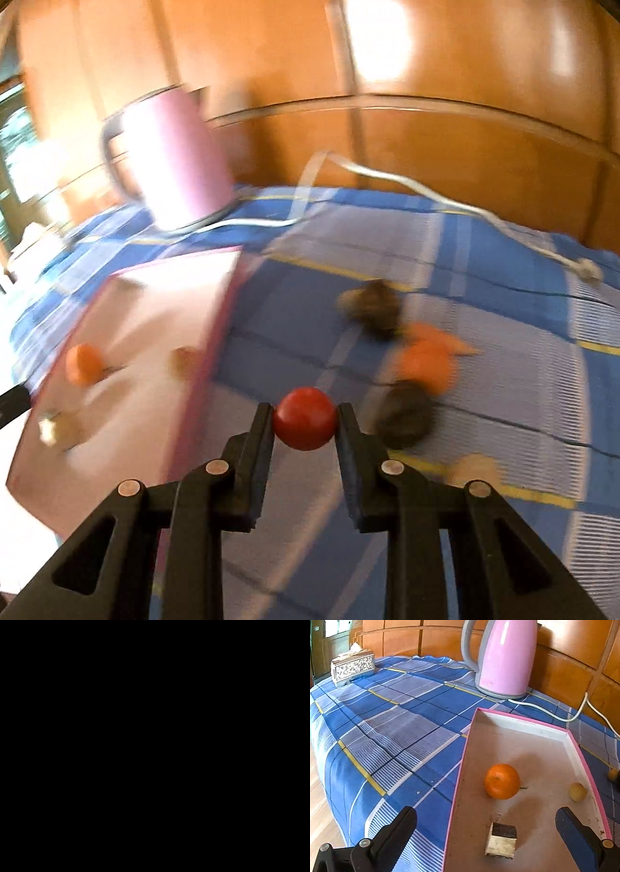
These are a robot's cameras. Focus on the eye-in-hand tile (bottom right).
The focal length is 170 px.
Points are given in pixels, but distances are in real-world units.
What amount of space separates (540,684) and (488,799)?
47.6cm

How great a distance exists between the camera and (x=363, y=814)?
16.5 centimetres

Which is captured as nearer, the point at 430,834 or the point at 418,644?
the point at 430,834

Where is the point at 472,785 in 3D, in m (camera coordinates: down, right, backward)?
(0.048, 0.009, -0.200)

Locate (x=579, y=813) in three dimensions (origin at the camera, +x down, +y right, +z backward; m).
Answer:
(0.091, 0.154, -0.173)

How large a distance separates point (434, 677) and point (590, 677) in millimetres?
498

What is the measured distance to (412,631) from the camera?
67.7 cm

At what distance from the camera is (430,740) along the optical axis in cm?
26.0

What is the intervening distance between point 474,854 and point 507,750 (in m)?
0.165

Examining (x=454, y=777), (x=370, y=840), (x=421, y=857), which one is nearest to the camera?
(x=370, y=840)

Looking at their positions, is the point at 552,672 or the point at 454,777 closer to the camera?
the point at 454,777

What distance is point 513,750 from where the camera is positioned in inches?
10.07

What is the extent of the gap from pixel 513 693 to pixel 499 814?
319 mm

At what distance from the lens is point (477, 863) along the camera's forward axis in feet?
0.423

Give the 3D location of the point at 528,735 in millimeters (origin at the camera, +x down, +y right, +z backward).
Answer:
(-21, 117, -293)

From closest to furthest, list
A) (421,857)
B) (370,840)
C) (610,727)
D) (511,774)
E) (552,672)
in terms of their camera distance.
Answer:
(370,840) → (421,857) → (511,774) → (610,727) → (552,672)

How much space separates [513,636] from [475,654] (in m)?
0.299

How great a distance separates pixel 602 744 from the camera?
1.089 feet

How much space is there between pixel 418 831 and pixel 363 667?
598 millimetres

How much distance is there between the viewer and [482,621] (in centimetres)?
49.3

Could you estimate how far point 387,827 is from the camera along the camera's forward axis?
7.7cm

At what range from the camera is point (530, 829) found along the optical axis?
15.8 cm

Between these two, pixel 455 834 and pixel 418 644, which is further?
pixel 418 644
